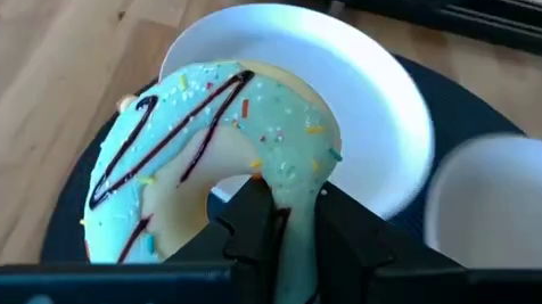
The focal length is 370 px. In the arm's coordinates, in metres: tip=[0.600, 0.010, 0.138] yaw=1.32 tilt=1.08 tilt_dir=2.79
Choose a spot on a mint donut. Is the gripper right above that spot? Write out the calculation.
Mint donut: pixel (213, 153)
Where the gripper would land: (295, 193)
Error right in the image ≈ -0.026 m
Error up in the image ≈ 0.001 m
Image right, in the arm's axes = (cos(yaw), sin(yaw)) = (cos(1.32), sin(1.32)) = (0.248, 0.969)
Image up, in the arm's axes = (-sin(yaw), cos(yaw)) = (-0.969, 0.248)
Move = error right · image right + error up · image up = -0.026 · (0.248, 0.969) + 0.001 · (-0.969, 0.248) = (-0.007, -0.025) m
Target = tip + move = (0.600, 0.010) + (-0.007, -0.025) = (0.593, -0.015) m
Length of the move = √((-0.007)² + (-0.025)²) = 0.026 m
Lined up (within 0.02 m)? 0.026 ≥ 0.02, so no
